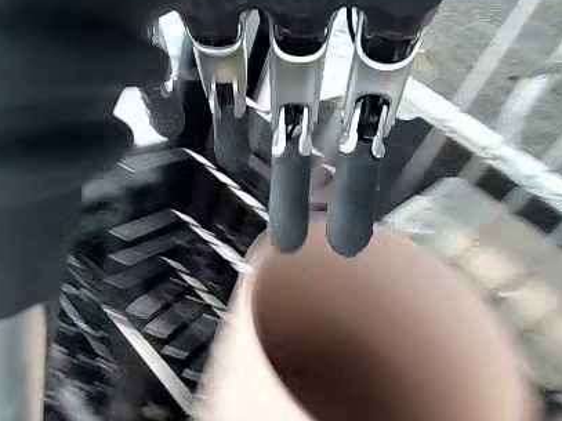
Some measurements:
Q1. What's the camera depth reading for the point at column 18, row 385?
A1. About 7 cm.

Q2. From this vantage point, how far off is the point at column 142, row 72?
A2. About 6 cm.

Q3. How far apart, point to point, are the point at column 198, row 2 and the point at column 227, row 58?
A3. About 6 cm.

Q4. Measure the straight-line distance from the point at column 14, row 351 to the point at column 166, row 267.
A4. About 16 cm.

